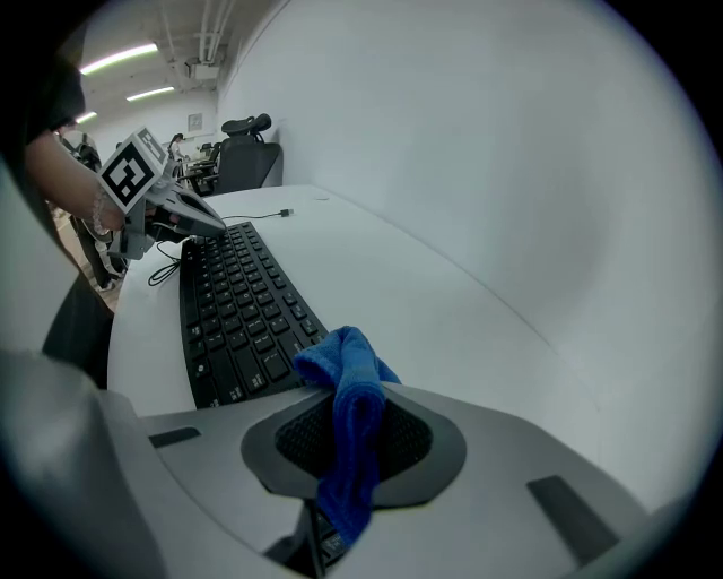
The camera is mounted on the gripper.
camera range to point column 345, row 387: 7.8 cm
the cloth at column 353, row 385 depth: 7.7 cm
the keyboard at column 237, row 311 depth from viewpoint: 14.9 cm
